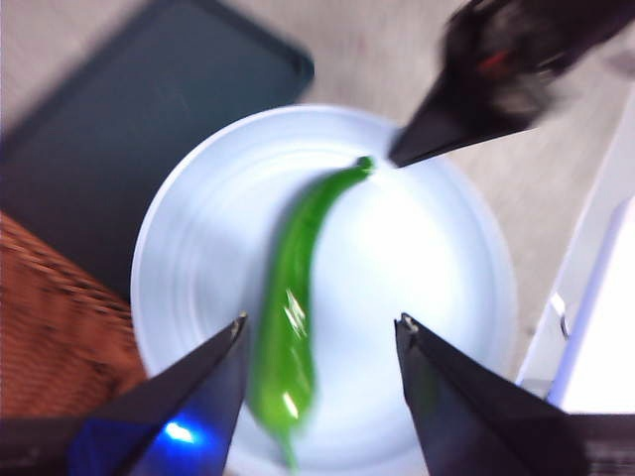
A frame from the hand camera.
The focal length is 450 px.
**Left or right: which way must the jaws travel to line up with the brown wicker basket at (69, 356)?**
left

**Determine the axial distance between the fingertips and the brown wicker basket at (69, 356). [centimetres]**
13.0 centimetres

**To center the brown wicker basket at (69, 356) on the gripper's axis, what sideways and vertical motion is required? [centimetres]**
16.3 centimetres to the left, then 10.1 centimetres down

